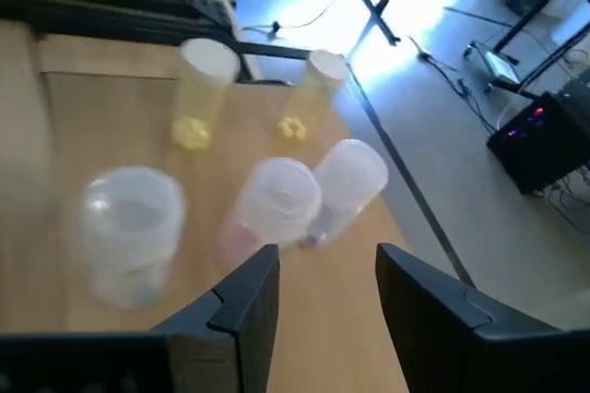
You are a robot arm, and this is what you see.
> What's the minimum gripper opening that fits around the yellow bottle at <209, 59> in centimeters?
2.5 cm
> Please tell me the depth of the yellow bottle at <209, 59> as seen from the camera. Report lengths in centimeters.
17.0 cm
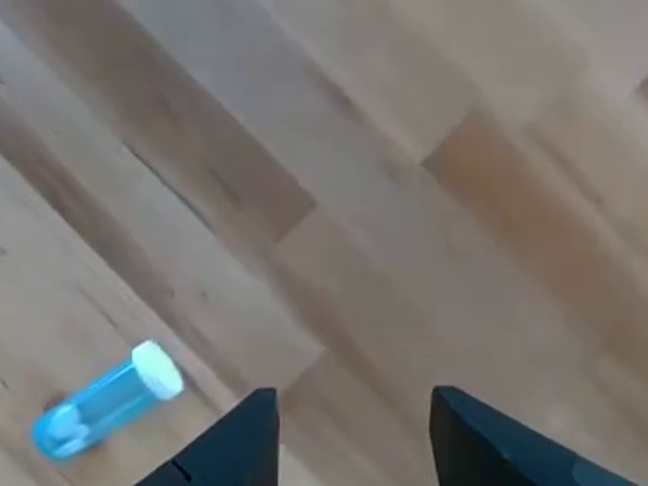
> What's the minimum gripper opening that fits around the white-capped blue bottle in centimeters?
2.2 cm
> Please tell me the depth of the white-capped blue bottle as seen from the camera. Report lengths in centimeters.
24.0 cm
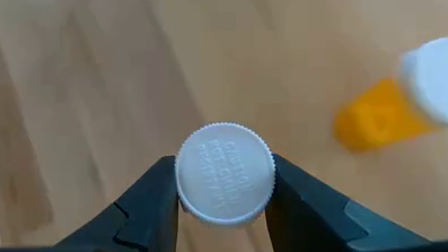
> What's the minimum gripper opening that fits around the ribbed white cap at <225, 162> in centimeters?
2.5 cm
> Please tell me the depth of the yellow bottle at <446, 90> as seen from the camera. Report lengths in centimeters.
10.2 cm
